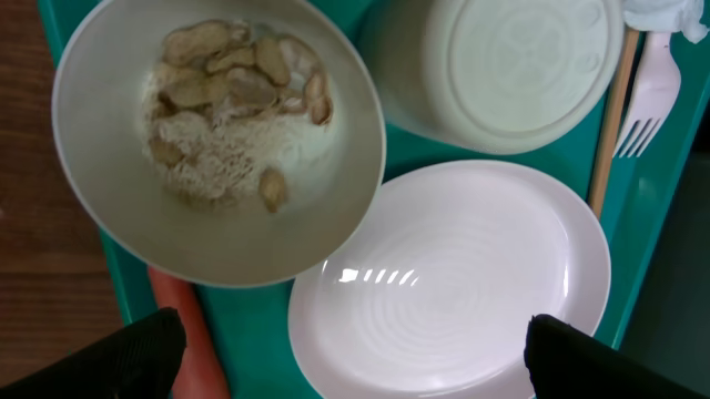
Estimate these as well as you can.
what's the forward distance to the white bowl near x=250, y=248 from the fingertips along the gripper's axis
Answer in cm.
8.0 cm.

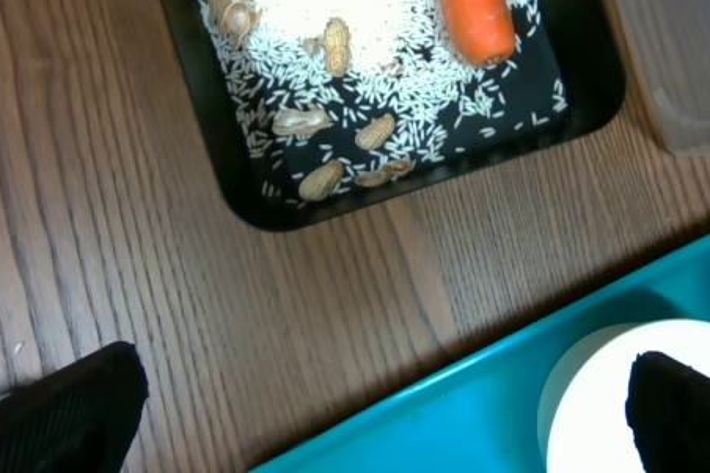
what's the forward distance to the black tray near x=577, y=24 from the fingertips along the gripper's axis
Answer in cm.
18.8 cm.

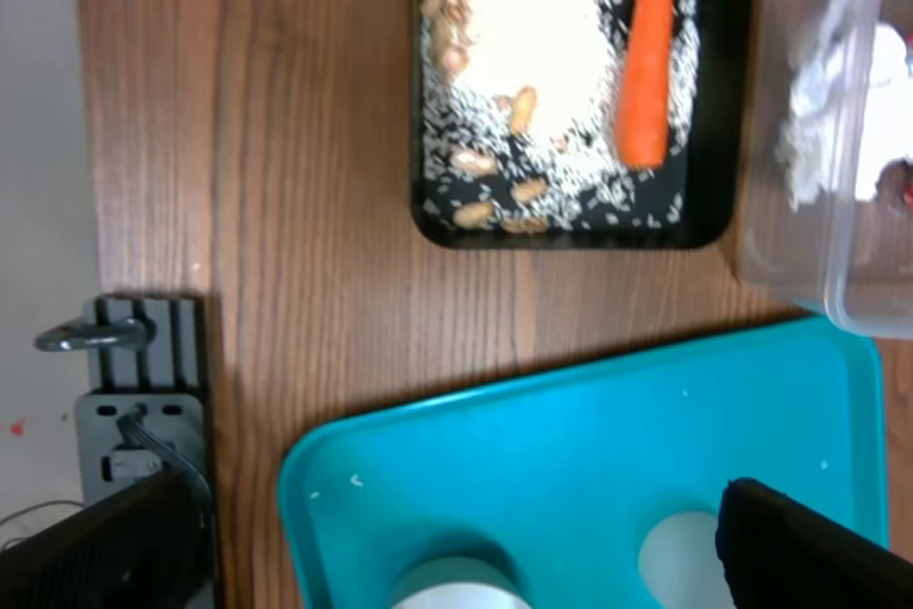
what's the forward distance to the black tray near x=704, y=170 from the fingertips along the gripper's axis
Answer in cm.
26.8 cm.

